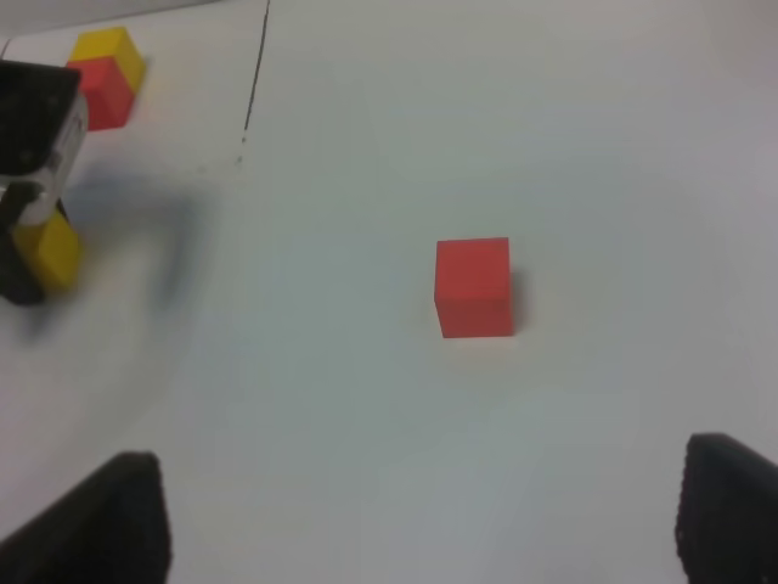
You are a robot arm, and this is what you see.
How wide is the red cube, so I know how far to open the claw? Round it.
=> Best guess: 0.04 m.
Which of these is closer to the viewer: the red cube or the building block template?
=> The red cube is nearer.
